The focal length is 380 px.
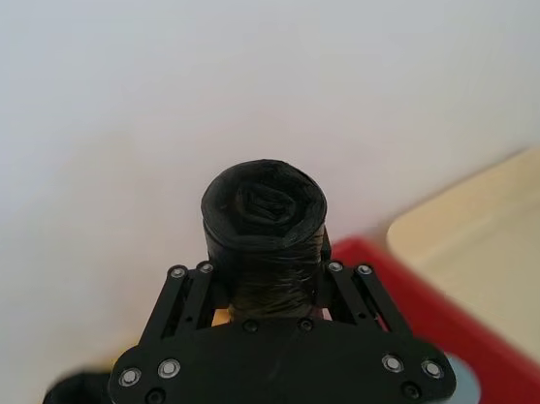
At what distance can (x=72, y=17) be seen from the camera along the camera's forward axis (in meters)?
0.227

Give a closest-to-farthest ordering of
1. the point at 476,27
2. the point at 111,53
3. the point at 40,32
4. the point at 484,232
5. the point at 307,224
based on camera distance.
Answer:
the point at 307,224, the point at 40,32, the point at 111,53, the point at 476,27, the point at 484,232

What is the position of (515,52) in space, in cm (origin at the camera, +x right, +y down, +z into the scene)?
(28.4, -17.3, 44.5)

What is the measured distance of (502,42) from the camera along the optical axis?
16.72 inches

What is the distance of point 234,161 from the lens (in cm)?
33.6

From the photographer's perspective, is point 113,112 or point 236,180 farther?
point 113,112

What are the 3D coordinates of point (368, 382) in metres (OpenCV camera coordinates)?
(0.026, 0.047, 0.100)

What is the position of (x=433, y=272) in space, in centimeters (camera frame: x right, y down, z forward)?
(21.0, 9.1, 49.4)

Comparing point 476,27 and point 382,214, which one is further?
point 382,214

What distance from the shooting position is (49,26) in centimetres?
22.4

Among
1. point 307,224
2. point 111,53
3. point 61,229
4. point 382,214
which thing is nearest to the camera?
point 307,224

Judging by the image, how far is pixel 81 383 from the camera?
0.224 m

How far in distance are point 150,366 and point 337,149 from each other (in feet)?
1.051

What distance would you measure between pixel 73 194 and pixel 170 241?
94mm

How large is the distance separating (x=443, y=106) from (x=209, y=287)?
0.381 metres

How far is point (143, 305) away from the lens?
356mm

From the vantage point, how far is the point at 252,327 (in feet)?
0.389

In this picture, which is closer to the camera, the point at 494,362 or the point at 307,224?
the point at 307,224

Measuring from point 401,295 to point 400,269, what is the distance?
0.026m

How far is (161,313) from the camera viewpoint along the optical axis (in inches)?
5.48

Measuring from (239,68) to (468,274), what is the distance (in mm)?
382

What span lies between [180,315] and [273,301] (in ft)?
0.119

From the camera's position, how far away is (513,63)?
1.487ft
